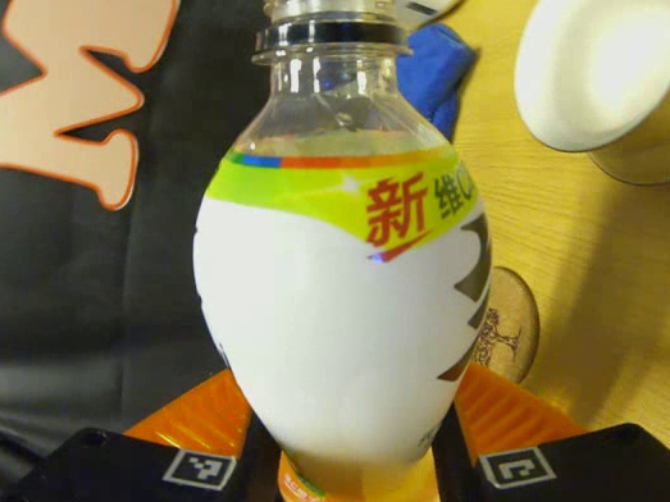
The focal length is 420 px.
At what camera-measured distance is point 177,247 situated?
0.678 m

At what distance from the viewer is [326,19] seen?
0.223ft

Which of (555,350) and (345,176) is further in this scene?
(555,350)

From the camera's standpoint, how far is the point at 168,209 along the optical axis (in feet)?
2.146

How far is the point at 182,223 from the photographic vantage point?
0.669 m

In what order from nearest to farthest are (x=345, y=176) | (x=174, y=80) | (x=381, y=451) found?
(x=345, y=176) → (x=381, y=451) → (x=174, y=80)

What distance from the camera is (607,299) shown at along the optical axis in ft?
0.510

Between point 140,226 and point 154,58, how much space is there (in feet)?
1.060

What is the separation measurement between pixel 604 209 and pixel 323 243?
0.165 metres

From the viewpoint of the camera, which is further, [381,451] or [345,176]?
[381,451]

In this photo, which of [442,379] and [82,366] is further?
[82,366]

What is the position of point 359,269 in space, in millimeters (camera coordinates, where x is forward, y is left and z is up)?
(66, -4, -3)

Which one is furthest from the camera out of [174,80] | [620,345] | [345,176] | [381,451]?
[174,80]

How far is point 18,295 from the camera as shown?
617 mm

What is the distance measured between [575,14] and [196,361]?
81.5cm

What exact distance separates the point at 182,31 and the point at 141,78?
4.53 inches

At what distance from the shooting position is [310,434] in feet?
0.292

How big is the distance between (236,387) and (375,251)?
0.078m

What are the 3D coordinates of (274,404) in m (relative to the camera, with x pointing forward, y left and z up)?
(0.086, 0.014, -0.040)

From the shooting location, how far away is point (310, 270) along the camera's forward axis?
0.067 m

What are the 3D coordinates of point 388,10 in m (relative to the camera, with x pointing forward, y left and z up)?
(0.072, -0.011, 0.057)

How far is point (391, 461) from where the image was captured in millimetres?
96

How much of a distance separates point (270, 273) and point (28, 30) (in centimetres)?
80.1
